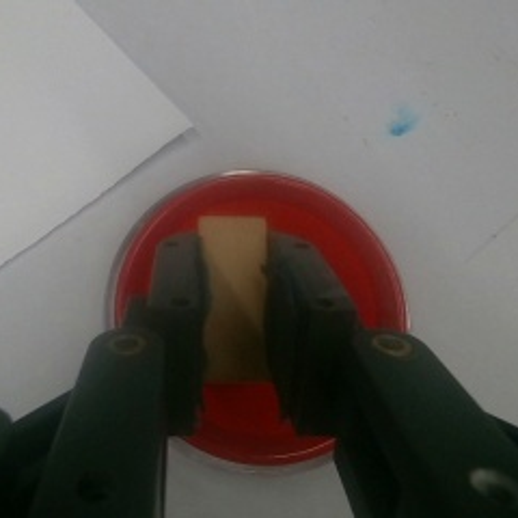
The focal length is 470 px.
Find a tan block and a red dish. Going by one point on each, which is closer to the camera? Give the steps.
Tan block: at (234, 296), depth ≈ 9.6 cm
Red dish: at (363, 268), depth ≈ 12.5 cm
Compare the depths: 9.6 < 12.5
Closer to the camera: tan block
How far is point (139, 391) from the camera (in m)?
0.063
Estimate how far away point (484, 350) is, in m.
0.135
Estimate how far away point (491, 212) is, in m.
0.149
